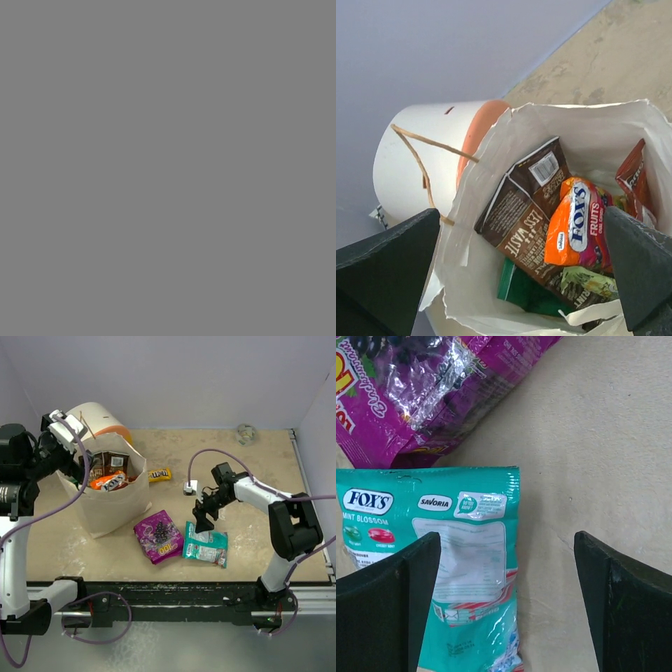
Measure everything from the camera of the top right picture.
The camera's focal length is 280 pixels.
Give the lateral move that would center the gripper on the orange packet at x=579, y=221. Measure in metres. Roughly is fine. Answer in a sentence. Lining my fingers up with the orange packet at x=579, y=221 takes a sideways move of 0.07 metres to the right.
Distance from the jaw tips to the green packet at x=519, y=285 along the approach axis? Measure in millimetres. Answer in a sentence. Along the gripper's pointing direction, the green packet at x=519, y=285 lies ahead of the fingertips by 51 millimetres.
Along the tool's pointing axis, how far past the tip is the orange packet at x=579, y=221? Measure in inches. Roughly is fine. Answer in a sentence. Looking down the gripper's axis, the fingertips are behind the orange packet at x=579, y=221 by 4 inches.
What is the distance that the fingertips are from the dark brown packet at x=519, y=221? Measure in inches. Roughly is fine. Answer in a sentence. Distance from the claw tips to the dark brown packet at x=519, y=221 is estimated at 9 inches.
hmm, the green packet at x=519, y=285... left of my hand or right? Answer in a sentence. To center on the green packet at x=519, y=285, the arm must translate left.
